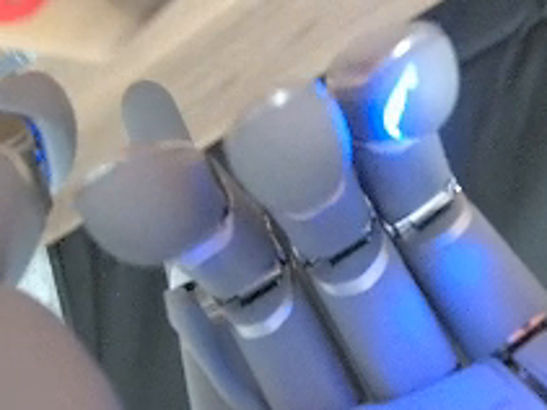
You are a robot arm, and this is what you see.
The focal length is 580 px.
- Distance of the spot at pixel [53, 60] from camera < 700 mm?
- Yep
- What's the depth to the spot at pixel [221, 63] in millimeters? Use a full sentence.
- By my estimate, the spot at pixel [221, 63] is 451 mm from the camera.
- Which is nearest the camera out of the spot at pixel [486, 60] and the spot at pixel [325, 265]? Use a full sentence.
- Between the spot at pixel [486, 60] and the spot at pixel [325, 265], the lens is nearest to the spot at pixel [325, 265].
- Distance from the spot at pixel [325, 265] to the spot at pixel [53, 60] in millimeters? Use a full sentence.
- The spot at pixel [325, 265] lies at a distance from the spot at pixel [53, 60] of about 327 mm.
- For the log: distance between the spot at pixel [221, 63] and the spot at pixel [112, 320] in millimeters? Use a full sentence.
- The spot at pixel [221, 63] and the spot at pixel [112, 320] sit about 451 mm from each other.
